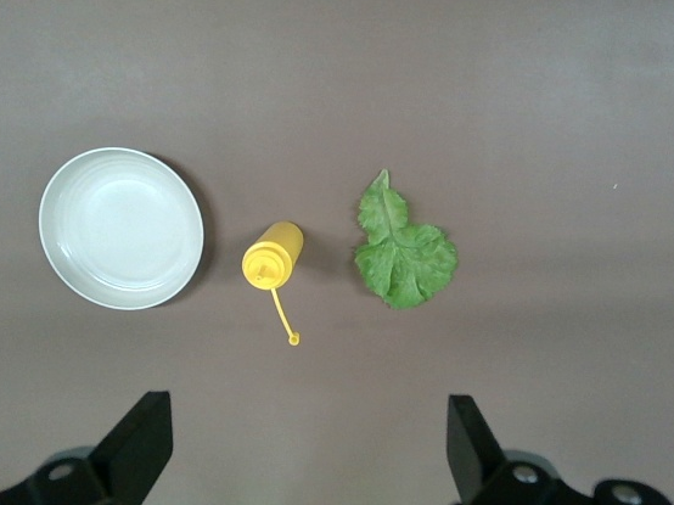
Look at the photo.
Prompt: If objects are stored in an array ordered by image column, with index 0 at the left, which gets index 0: the yellow squeeze bottle at <271, 254> or the green lettuce leaf at <404, 252>?
Response: the yellow squeeze bottle

Prompt: During a right-to-left gripper sweep in the camera's view, is the yellow squeeze bottle at <271, 254> reached after or before the gripper's present spot?
Response: after

Prompt: Relative to the gripper in the camera image, which side does the green lettuce leaf at <404, 252> occupy, left or right?
Response: right

